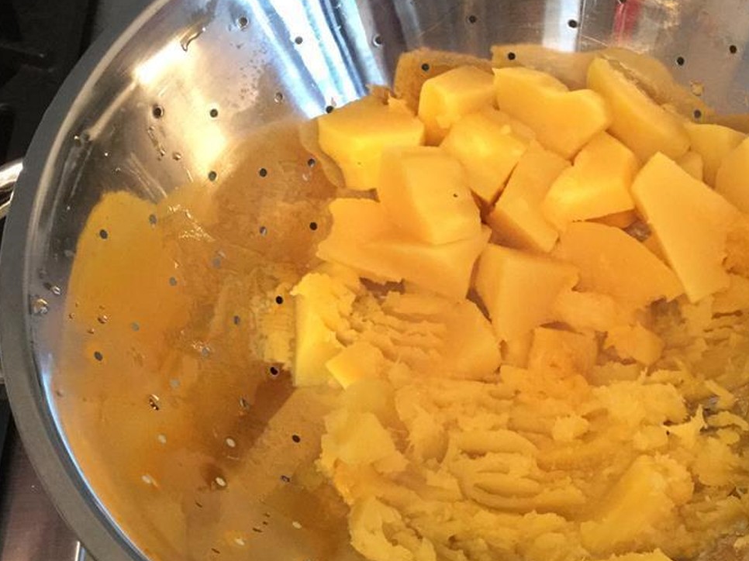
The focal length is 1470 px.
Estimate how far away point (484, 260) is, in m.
0.495
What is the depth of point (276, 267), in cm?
50.0
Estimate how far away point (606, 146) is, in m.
0.498
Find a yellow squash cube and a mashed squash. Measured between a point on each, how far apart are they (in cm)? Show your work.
Yellow squash cube: at (412, 260), depth ≈ 48.8 cm
Mashed squash: at (569, 342), depth ≈ 48.8 cm
Offset across the image ≈ 5.9 cm
Depth offset = 48.8 − 48.8 = 0.0 cm
Total distance = √(offset across the image² + depth offset²) = √(5.9² + 0.0²) = 5.9 cm
